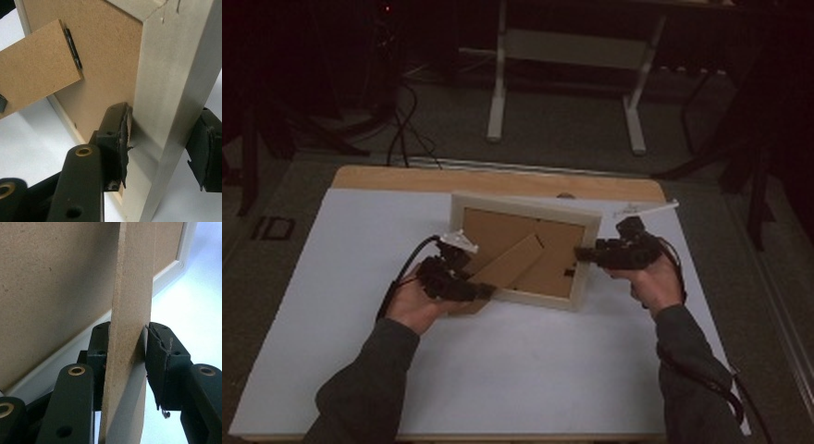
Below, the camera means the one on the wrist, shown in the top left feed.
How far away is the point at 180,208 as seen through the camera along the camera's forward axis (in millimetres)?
177

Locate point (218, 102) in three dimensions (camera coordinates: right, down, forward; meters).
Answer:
(0.122, -0.010, 0.214)

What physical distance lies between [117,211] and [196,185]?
80 millimetres

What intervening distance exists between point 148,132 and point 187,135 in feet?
0.06

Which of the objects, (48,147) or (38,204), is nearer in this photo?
(38,204)

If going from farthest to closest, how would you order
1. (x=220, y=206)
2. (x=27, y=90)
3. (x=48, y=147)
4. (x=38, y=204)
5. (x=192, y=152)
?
(x=48, y=147), (x=27, y=90), (x=220, y=206), (x=192, y=152), (x=38, y=204)

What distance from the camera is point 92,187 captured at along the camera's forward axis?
2.17 inches

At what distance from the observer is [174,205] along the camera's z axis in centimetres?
18.0

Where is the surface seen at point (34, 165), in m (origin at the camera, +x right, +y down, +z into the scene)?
(-0.093, 0.067, 0.261)

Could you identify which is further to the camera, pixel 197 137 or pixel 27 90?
pixel 27 90

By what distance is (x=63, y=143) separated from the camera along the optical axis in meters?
0.26

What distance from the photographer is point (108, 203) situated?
0.20 m

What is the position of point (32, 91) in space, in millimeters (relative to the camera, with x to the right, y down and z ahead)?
(-73, -19, 198)

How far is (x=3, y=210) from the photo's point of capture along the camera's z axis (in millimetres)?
53

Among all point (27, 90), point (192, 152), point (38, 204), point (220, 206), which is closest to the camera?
point (38, 204)

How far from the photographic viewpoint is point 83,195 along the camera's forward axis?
0.05 m

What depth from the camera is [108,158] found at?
0.07 meters

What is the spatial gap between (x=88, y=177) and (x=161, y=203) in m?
0.15

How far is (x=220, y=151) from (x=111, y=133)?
0.04 metres

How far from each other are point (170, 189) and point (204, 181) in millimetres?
127

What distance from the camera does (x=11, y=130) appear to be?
306 mm

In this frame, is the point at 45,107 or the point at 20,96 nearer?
the point at 20,96

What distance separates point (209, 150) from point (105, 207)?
0.522 feet
